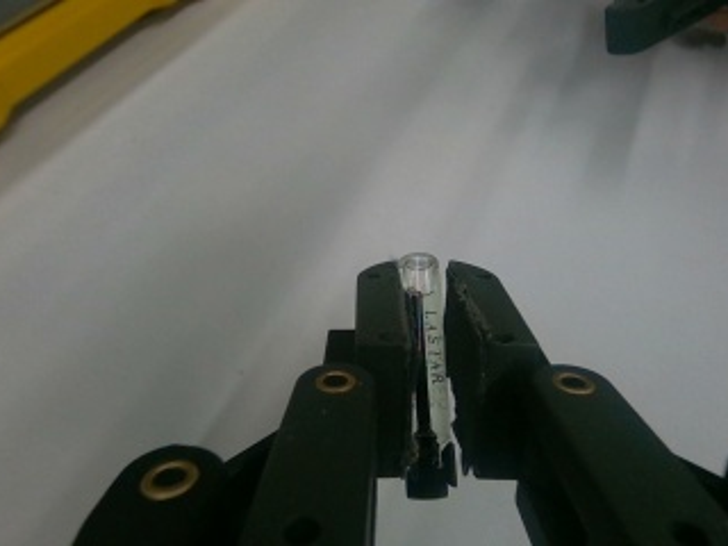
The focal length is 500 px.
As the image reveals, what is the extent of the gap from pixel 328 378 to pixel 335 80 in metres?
0.18

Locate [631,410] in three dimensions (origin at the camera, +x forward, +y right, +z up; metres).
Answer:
(0.064, 0.036, -0.018)

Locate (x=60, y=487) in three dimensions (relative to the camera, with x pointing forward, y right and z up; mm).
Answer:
(129, -78, -56)

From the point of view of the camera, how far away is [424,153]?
8.06 inches

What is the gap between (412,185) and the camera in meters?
0.20

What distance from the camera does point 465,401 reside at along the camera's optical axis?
81mm

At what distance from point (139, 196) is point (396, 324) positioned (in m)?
0.13

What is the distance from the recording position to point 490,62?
242 millimetres

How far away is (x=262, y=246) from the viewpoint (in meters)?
0.17

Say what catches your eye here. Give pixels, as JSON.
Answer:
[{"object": "small clear tube", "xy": [422, 274]}]

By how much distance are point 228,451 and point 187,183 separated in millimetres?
98

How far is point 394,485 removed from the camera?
13.8 centimetres

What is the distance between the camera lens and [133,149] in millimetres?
189

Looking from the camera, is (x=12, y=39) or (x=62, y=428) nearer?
(x=62, y=428)

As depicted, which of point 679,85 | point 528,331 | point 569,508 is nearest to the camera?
point 569,508

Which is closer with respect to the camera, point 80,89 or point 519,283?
point 519,283

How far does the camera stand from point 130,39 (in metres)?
0.22
